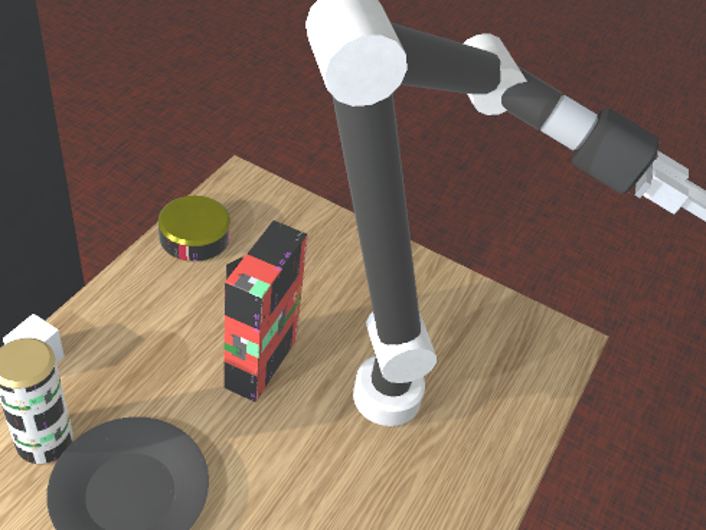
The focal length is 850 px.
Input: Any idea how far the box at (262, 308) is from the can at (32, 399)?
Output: 8.4 inches
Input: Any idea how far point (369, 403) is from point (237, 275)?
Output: 7.8 inches
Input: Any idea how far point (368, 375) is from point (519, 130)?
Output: 69.9 inches
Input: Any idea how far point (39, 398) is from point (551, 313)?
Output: 22.8 inches
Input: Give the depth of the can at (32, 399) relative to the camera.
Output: 28.5 inches
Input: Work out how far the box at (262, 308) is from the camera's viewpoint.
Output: 30.3 inches
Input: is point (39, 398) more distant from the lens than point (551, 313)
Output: nope
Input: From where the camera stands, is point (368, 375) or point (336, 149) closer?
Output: point (368, 375)
